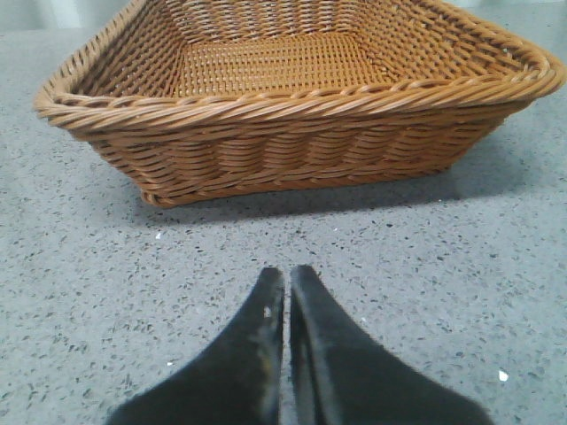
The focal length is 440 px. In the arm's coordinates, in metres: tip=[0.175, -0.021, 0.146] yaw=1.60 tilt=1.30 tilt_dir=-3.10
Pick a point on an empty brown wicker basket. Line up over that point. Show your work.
Empty brown wicker basket: at (293, 133)
Going straight down, the gripper lands at: (281, 404)
Gap right in the picture ≈ 0.005 m
Gap up in the picture ≈ 0.097 m
Picture right, in the arm's axes = (cos(yaw), sin(yaw)) = (cos(1.60), sin(1.60)) = (-0.029, 1.000)
Picture up, in the arm's axes = (-sin(yaw), cos(yaw)) = (-1.000, -0.029)
Move = gap right · picture right + gap up · picture up = 0.005 · (-0.029, 1.000) + 0.097 · (-1.000, -0.029) = (-0.097, 0.002) m
Goal = tip + move = (0.175, -0.021) + (-0.097, 0.002) = (0.078, -0.019) m
Distance to move = √((-0.097)² + 0.002²) = 0.097 m
Lined up already (within 0.02 m)? 0.097 ≥ 0.02, so no
